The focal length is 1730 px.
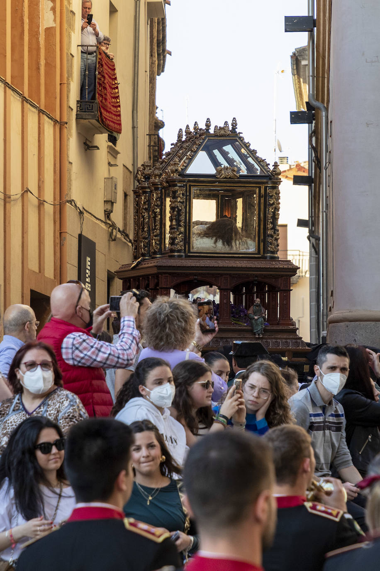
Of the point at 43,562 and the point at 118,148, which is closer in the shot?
the point at 43,562

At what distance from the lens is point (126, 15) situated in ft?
146

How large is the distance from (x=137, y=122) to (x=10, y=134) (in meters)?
20.8

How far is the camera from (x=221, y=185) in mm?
24437

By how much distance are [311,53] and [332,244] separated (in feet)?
72.3

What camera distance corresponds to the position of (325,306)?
40.1 meters

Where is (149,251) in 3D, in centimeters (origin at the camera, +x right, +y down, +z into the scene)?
(-58, -50, 2527)

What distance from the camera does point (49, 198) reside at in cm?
3025

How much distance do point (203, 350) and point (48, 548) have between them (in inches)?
691

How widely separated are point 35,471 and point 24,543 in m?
0.46

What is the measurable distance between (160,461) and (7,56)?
57.9 ft

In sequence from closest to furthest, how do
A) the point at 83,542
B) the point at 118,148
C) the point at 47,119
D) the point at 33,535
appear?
the point at 83,542 < the point at 33,535 < the point at 47,119 < the point at 118,148

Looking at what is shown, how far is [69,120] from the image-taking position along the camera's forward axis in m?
32.5

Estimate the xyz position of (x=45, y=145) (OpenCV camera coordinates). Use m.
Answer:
(-2.49, -2.39, 29.66)

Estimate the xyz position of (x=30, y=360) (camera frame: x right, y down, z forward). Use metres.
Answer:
(-0.92, 0.43, 9.91)

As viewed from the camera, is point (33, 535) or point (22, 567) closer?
point (22, 567)

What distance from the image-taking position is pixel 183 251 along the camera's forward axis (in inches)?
961

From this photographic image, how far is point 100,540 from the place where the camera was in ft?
18.6

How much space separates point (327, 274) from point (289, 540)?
3080cm

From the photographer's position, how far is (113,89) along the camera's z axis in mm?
37156

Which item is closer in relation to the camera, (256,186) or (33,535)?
(33,535)

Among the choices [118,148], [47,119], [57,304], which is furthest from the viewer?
[118,148]

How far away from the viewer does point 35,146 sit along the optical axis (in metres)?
28.6
